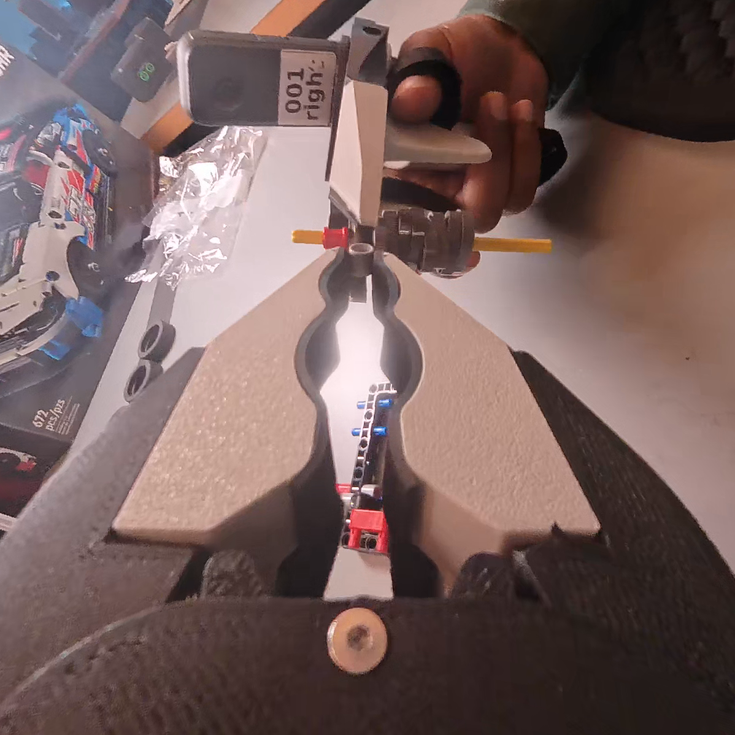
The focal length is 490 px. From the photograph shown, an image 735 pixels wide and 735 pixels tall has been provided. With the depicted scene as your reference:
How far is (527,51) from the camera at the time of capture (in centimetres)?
24.3

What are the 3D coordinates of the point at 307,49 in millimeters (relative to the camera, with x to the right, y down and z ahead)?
(-31, -169, 237)

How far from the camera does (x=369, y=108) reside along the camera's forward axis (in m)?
0.159

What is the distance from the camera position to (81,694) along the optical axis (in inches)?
2.00

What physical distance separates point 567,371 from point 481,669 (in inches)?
7.79

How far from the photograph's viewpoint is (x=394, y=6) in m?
0.479

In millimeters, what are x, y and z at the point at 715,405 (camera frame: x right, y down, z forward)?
(131, 11, 191)

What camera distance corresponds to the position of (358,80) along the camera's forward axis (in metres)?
0.166

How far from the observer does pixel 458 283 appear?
291 mm

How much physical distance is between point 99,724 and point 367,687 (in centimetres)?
2.4

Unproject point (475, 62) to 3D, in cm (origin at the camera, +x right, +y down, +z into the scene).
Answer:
(5.4, -15.3, 22.5)

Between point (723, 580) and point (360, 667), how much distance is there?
0.045 m

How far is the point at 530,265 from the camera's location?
263 millimetres

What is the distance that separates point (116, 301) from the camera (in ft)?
1.909

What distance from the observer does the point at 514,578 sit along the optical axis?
65 mm

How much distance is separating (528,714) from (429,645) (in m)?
0.010

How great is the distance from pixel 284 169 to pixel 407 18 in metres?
0.194
